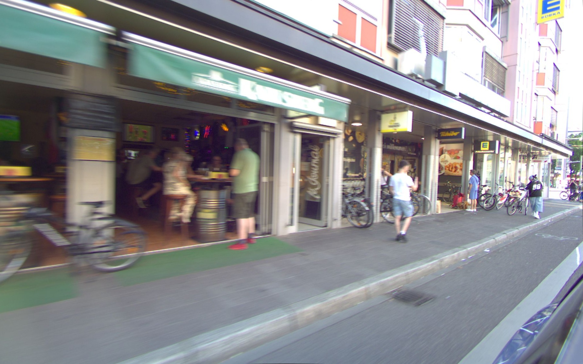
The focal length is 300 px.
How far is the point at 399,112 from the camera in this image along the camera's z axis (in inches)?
306

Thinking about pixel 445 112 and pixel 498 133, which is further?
pixel 498 133

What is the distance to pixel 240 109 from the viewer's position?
552cm

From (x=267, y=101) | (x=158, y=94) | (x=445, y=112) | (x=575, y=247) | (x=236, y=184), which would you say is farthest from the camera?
(x=445, y=112)

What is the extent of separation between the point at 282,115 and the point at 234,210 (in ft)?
6.96

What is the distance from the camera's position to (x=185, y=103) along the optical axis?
4.86 m

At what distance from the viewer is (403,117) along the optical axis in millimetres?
7707

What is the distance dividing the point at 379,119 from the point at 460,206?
23.1ft

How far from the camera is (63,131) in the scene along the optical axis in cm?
1095

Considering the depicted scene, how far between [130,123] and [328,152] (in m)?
8.24

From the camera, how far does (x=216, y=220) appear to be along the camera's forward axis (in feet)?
17.8

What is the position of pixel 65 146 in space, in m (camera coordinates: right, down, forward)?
(-5.86, -0.81, 7.96)

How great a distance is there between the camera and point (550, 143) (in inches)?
661

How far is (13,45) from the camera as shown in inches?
86.6

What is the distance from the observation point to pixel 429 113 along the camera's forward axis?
8.63 metres

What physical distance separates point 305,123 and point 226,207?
2.34 m

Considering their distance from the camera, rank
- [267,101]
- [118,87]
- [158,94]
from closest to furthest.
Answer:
1. [267,101]
2. [118,87]
3. [158,94]

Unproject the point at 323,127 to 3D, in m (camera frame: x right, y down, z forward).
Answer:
(0.79, -1.09, 6.63)

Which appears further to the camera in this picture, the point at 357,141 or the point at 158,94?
the point at 357,141

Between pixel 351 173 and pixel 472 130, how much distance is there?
17.8 ft

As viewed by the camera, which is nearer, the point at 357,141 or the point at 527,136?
the point at 357,141

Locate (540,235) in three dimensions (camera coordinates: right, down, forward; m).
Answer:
(6.80, 1.47, 8.12)

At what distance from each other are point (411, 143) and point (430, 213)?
5.84 metres
